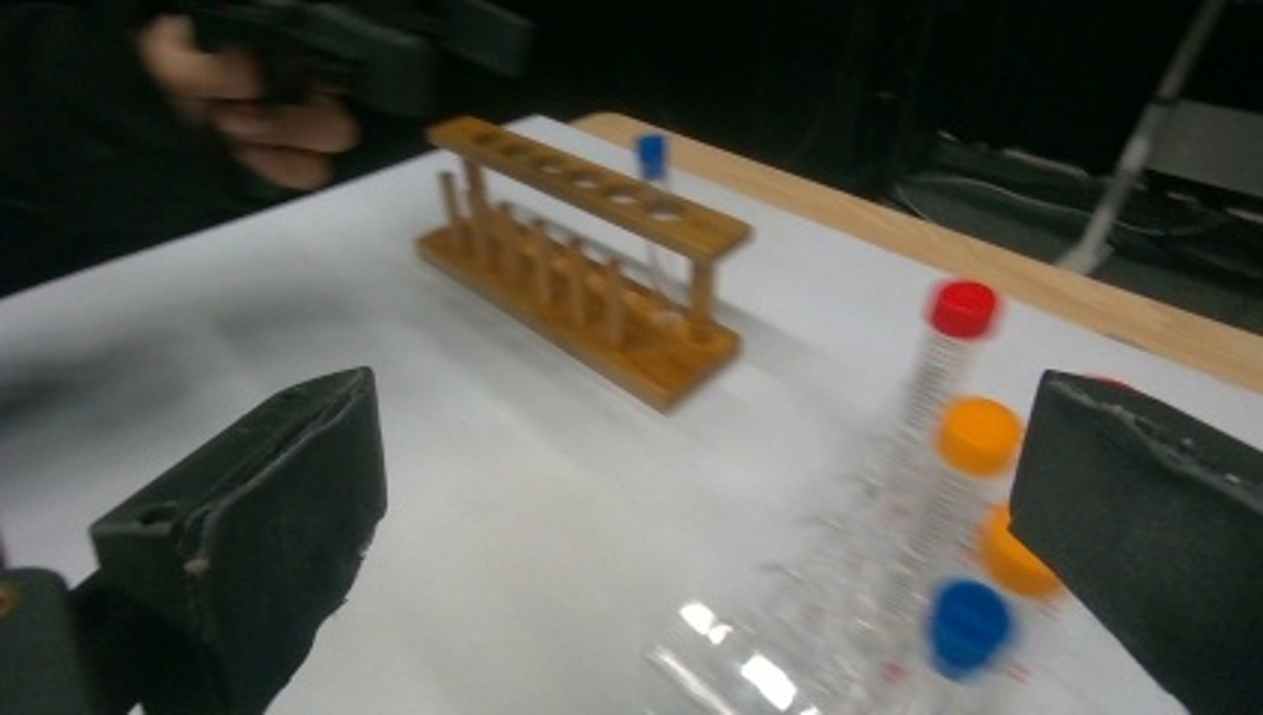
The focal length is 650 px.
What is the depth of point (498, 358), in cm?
38.3
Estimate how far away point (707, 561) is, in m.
0.276
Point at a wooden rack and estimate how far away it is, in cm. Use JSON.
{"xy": [656, 344], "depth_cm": 36.6}
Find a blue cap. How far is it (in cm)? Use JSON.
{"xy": [972, 618], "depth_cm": 13.4}
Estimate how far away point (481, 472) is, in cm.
31.8
